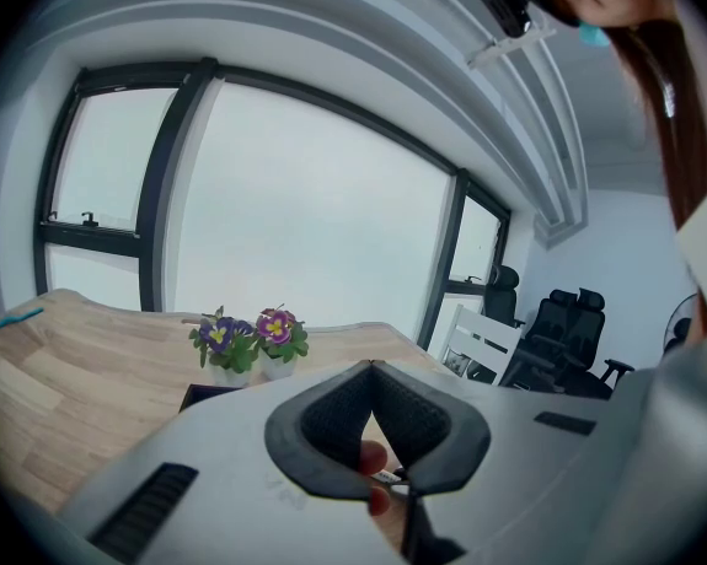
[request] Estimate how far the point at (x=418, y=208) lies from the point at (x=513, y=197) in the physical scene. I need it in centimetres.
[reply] around 96.6 cm
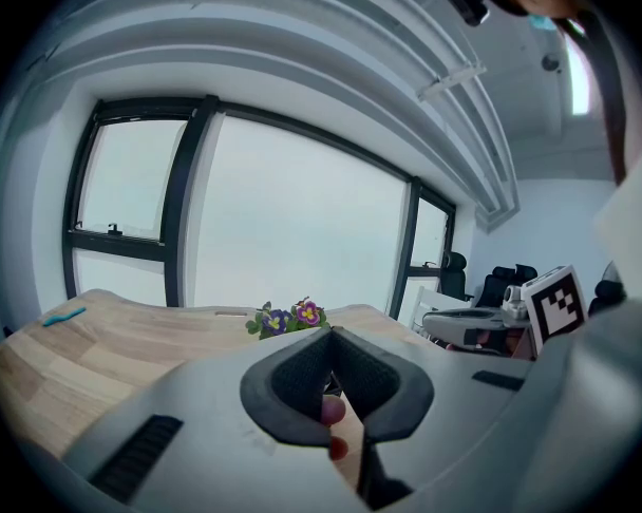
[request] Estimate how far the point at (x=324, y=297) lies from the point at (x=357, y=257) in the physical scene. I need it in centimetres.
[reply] around 38.6 cm
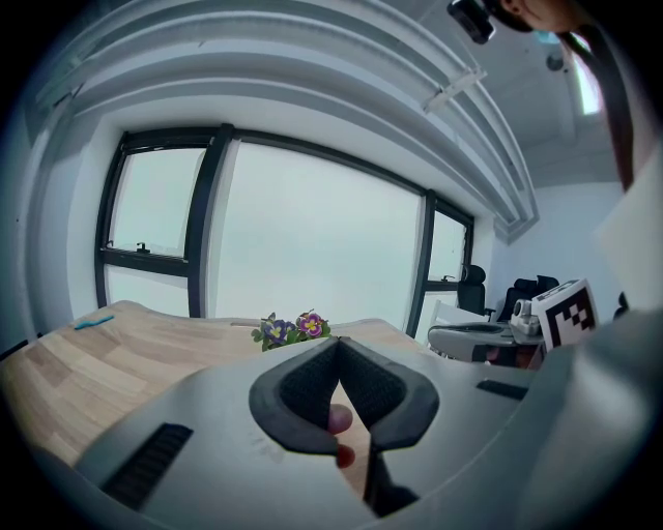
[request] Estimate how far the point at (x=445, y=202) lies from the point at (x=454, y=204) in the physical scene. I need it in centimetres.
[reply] around 14.6 cm
